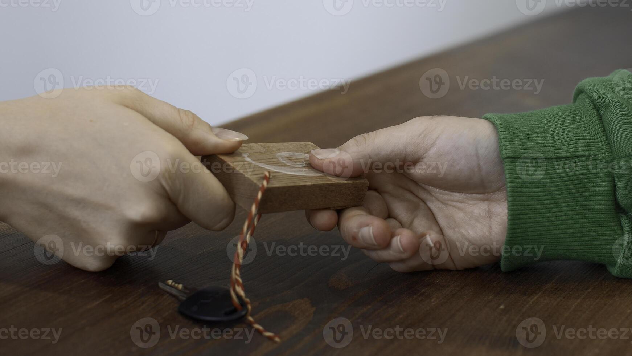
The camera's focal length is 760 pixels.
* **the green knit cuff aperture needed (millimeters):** 102
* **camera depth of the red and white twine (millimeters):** 443
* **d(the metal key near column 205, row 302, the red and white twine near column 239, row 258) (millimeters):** 32
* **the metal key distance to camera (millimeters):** 437
